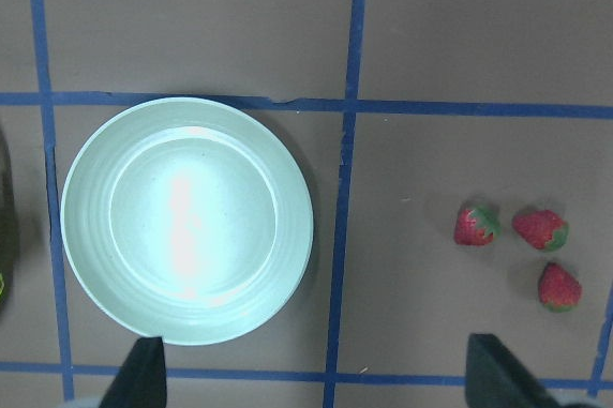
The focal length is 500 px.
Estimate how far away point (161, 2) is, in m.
0.372
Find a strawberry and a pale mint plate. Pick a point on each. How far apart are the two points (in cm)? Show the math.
Strawberry: at (542, 227), depth ≈ 38.5 cm
Pale mint plate: at (188, 213), depth ≈ 40.7 cm
Difference in the image plane ≈ 27.7 cm
Depth difference = 40.7 − 38.5 = 2.2 cm
Distance = √(difference in the image plane² + depth difference²) = √(27.7² + 2.2²) = 27.8 cm
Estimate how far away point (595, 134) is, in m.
0.392
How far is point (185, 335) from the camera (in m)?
0.416
